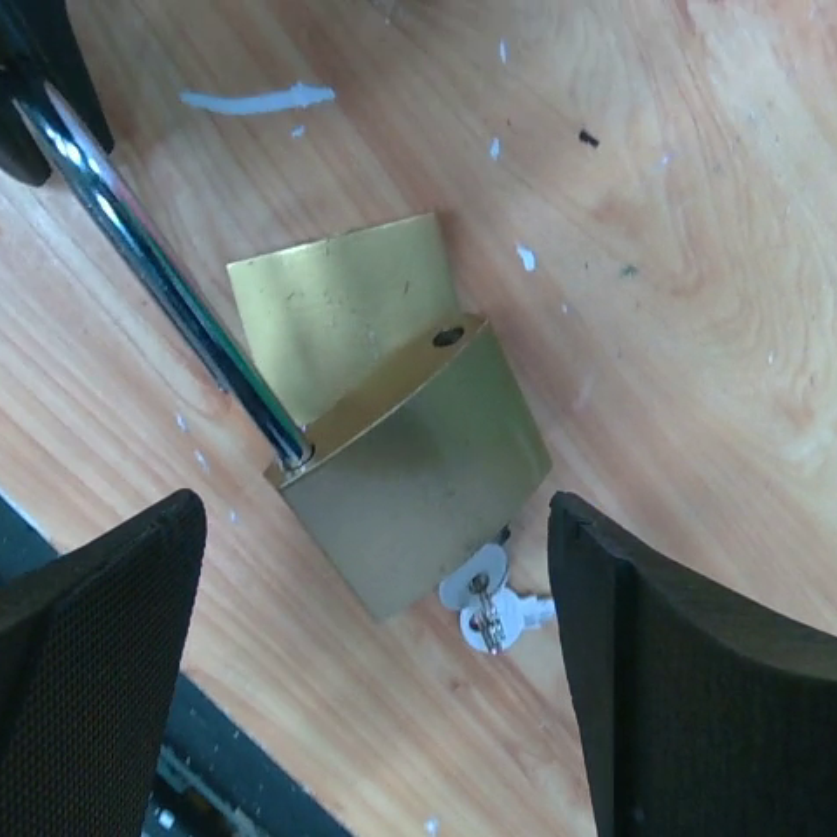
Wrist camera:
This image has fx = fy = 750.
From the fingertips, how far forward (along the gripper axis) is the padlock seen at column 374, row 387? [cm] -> ~2.6cm
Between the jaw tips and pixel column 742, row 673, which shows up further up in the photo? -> the jaw tips
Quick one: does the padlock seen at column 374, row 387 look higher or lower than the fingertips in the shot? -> higher
